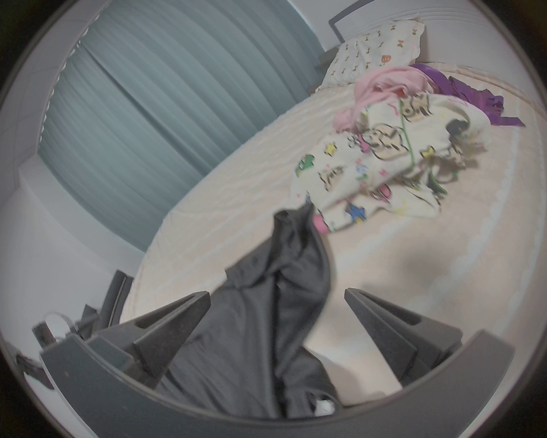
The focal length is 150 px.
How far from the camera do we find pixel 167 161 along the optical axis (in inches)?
47.35

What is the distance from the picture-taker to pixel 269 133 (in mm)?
701

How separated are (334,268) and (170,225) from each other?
3.148 feet

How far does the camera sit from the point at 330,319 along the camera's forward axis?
0.12m

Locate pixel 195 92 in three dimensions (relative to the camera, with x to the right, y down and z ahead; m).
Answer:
(-0.647, -1.047, 0.898)

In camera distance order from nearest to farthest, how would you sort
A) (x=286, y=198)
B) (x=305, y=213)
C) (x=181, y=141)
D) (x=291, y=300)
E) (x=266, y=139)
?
(x=291, y=300), (x=305, y=213), (x=286, y=198), (x=266, y=139), (x=181, y=141)

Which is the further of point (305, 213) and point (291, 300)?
point (305, 213)

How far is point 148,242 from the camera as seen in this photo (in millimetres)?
1782

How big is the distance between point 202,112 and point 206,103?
8.4 centimetres

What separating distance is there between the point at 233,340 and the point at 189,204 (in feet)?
2.65

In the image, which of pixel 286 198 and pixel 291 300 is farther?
pixel 286 198

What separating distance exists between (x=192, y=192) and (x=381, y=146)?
1.15 metres

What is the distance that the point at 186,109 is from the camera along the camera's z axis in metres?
0.96

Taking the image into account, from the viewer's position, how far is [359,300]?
0.07 metres

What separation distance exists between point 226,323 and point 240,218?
21.0 centimetres

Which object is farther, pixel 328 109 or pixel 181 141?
pixel 181 141

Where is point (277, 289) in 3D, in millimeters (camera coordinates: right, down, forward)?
(5, 82, 163)

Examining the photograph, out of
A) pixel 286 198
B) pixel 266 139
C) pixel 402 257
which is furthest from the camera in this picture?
pixel 266 139

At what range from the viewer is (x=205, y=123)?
108.5 cm

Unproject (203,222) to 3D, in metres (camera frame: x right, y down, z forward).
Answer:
(-0.228, 0.010, 0.457)

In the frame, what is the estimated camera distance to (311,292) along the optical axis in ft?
0.45

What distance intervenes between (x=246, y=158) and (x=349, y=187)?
1.891 feet

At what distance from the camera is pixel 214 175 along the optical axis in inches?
33.38
